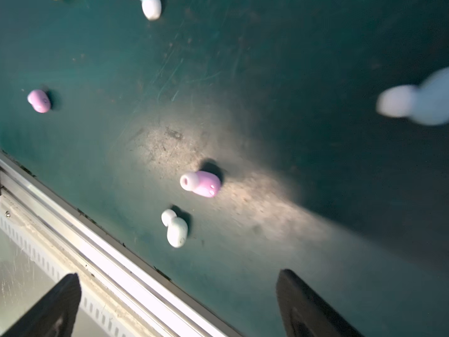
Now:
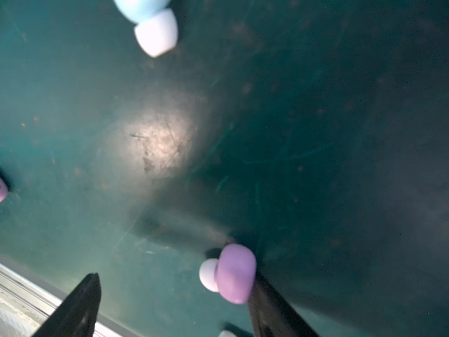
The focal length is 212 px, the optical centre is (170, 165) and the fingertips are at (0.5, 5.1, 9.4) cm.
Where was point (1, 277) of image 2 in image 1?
[21, 191]
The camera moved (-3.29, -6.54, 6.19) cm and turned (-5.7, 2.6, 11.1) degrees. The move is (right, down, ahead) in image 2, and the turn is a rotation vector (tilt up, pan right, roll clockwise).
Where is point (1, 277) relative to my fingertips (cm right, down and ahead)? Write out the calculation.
In image 1: (21, 191)
Lens distortion: small
Corrected for the turn = (21, 191) rotated by (5.7, -2.6, -11.1) degrees = (14, 200)
Parallax in y = 200 - 277 = -77 px
Pixels from centre = 200 - 165 = 35 px
Depth = (focal length * move down - pixels from centre * move ahead) / parallax = (212 * (-6.54) - 35 * 6.19) / (-77) = (-1386.48 - 216.65) / (-77) = -1603.13 / (-77) = 20.8 cm
Right of the camera ≈ -16.6 cm
Down from the camera ≈ 10.4 cm
From the fingertips = (right, down, depth) - fingertips = (-16.6, 10.4, 20.8) - (0.5, 5.1, 9.4) = (-17.1, 5.3, 11.4) cm
Would the fingertips close on that exact spot? no
